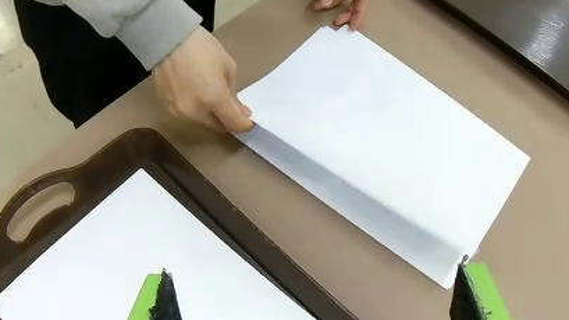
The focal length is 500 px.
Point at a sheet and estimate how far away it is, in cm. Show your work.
Location: (354, 125)
Edges: (275, 69), (490, 223)
Apparent size = √((490 − 275)² + (223 − 69)²) = 264 px
Actual size ≈ 30.6 cm
Distance from the camera = focal length × actual size ÷ apparent size = 500 × 30.6 ÷ 264 = 58.0 cm
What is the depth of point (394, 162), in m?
0.552
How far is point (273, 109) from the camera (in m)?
0.566
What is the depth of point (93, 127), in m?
0.517
